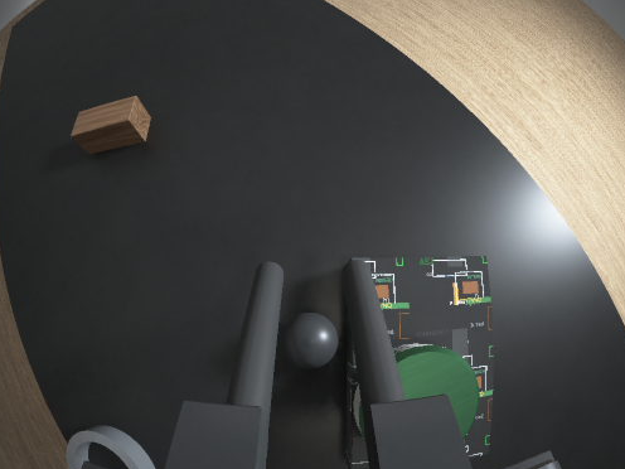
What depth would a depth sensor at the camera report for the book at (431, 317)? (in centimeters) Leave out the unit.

21.3

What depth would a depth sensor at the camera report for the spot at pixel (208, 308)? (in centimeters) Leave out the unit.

24.4

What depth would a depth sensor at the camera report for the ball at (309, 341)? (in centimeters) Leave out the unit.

19.7

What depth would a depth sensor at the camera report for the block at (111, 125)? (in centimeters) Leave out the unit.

25.4

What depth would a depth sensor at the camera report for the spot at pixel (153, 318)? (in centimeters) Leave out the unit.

24.0

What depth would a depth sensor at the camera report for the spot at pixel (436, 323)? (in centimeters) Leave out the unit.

21.2

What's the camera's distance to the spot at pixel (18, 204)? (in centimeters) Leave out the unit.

27.2

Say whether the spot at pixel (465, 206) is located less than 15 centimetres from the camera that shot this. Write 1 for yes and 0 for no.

0

